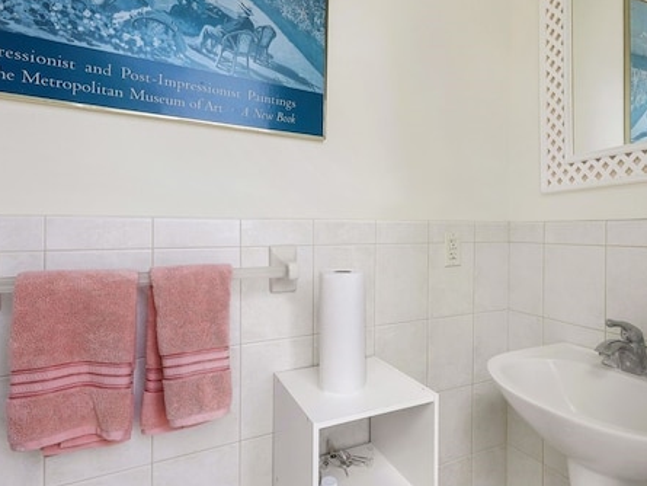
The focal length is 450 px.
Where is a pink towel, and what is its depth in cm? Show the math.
Location: (71, 360)
Endpoints: (60, 451), (83, 271)
Span in pixels = √((83 - 60)² + (451 - 271)²) = 181 px
Physical span ≈ 30.2 cm
Depth = focal length × physical span / span in pixels = 450 × 30.2 / 181 = 75.1 cm
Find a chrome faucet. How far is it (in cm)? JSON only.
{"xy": [631, 354], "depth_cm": 95.8}
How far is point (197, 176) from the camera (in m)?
0.920
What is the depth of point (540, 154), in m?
1.248
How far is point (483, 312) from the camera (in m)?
1.280
